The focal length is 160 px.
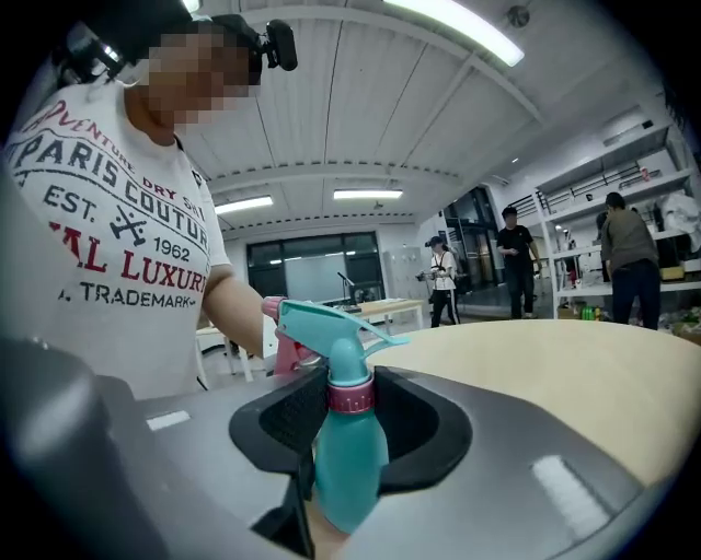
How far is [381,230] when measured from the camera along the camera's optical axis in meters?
4.229

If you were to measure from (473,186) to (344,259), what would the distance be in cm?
337.6

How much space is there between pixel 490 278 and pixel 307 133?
21.342 feet

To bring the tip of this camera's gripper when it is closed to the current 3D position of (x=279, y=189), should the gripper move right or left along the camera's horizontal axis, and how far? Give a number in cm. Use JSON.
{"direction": "left", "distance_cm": 121.4}

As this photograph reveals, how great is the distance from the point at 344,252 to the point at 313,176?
2358 millimetres

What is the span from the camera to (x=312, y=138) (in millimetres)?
1618

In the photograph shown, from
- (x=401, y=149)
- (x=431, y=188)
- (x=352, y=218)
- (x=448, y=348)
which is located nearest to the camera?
(x=448, y=348)

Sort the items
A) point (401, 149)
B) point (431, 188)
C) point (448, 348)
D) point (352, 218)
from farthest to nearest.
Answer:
point (352, 218), point (431, 188), point (401, 149), point (448, 348)

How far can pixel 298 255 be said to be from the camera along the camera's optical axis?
4130mm

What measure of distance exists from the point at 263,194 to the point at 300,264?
1974 mm

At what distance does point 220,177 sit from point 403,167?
284.5cm

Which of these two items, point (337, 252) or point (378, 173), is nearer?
point (378, 173)

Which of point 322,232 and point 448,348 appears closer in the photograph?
point 448,348

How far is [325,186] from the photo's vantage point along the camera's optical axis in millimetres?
2684

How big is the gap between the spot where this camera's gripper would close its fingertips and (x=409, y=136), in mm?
2683

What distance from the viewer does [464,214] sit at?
4728 millimetres

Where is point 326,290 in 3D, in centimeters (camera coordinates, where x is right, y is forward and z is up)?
(-61.1, 423.0, -17.1)

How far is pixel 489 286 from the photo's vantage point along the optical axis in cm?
478.4

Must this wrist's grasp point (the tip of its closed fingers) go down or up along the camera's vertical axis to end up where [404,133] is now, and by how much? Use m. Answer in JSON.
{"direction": "up", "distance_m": 2.004}

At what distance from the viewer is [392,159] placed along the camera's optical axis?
7.033ft

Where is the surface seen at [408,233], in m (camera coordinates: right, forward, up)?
(1.586, 4.342, 1.395)

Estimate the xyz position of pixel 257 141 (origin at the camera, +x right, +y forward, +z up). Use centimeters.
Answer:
(-110.7, 146.1, 170.3)

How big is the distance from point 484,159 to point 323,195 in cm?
296.6

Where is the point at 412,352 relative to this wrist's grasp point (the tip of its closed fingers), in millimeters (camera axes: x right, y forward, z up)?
(195, 360, -157)

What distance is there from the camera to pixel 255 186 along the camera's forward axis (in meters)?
2.254

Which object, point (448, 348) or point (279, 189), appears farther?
point (279, 189)

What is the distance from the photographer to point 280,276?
13.253 ft
